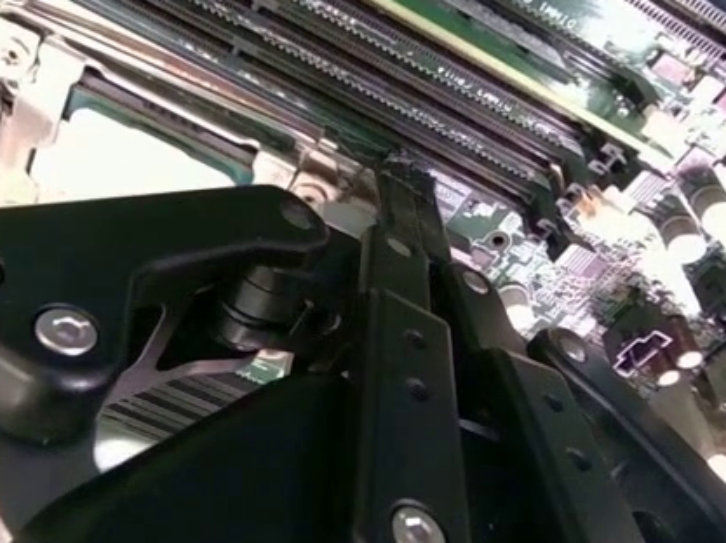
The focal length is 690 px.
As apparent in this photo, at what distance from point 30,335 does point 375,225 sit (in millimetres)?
71

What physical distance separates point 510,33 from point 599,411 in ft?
0.234

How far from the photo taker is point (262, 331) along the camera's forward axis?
11.3cm

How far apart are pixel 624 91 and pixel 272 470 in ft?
0.325

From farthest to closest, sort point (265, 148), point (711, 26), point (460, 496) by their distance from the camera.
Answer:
1. point (265, 148)
2. point (711, 26)
3. point (460, 496)

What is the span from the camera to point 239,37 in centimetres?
13.3

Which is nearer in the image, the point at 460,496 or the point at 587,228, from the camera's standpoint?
the point at 460,496

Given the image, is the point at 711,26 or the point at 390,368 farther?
the point at 711,26

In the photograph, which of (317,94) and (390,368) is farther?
(317,94)

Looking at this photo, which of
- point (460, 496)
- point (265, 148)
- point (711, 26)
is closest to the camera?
point (460, 496)

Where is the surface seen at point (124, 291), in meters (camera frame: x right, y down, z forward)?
(-0.029, 0.002, 0.082)

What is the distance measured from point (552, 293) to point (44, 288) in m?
0.127

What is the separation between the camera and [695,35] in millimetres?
121

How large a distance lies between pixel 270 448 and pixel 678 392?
0.141 metres

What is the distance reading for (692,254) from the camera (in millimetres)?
153

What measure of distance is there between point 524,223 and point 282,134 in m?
0.055

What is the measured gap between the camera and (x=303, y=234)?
113mm

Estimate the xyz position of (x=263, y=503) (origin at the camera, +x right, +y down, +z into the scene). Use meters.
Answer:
(-0.010, 0.023, 0.070)

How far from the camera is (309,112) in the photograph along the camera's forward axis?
0.474 feet

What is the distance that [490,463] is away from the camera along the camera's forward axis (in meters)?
0.091

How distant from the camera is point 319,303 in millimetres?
115

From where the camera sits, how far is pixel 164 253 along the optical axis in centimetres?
9.2

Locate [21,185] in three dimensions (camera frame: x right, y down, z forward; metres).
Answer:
(-0.079, -0.020, 0.155)
